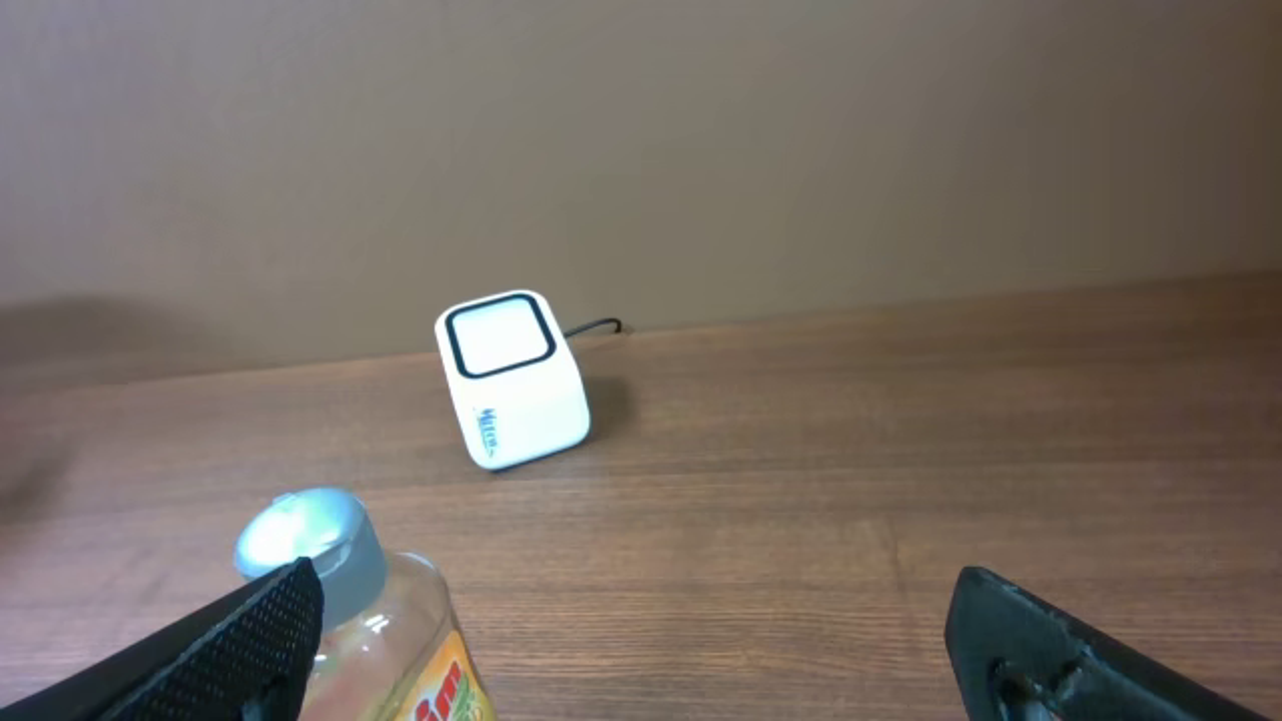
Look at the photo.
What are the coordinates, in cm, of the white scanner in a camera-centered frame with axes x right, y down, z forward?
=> (-8.4, 1.4, 45.2)
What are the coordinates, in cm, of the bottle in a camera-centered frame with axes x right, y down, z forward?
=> (-6.3, 8.2, 16.9)
